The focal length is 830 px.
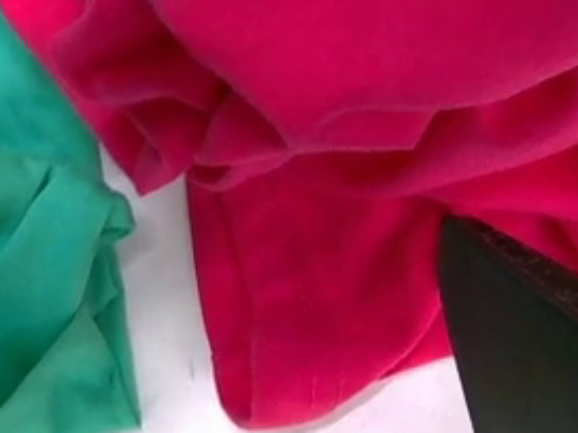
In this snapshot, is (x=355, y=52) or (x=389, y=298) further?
(x=389, y=298)

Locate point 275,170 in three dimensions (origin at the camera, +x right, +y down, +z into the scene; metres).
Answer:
(-0.004, -0.012, 0.209)

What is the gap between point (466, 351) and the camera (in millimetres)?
139

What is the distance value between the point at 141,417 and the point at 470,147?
12.6 cm

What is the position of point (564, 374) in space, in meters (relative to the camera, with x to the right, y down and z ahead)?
(0.032, 0.018, 0.102)

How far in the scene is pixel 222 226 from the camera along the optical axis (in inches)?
8.57

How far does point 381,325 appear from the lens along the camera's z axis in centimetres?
19.8

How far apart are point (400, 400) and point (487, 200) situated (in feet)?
0.182

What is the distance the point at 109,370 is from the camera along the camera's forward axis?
0.222 m

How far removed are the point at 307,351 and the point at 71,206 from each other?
6.7cm

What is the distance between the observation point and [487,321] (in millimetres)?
129

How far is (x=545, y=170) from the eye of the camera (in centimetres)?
18.3

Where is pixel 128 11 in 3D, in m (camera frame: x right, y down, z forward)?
(-0.024, -0.031, 0.121)

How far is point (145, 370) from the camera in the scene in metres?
0.225

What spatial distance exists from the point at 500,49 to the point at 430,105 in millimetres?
12

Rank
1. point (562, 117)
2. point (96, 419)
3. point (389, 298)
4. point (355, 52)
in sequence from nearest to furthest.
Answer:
point (355, 52) → point (562, 117) → point (389, 298) → point (96, 419)

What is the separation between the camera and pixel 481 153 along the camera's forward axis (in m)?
0.146

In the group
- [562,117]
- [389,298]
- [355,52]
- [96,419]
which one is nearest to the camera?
[355,52]

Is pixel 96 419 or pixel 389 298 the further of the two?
pixel 96 419

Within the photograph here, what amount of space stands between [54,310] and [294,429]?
0.222 feet

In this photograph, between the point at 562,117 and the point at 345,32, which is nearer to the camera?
the point at 345,32

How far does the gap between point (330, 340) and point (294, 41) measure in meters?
0.101

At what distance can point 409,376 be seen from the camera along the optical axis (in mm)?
210
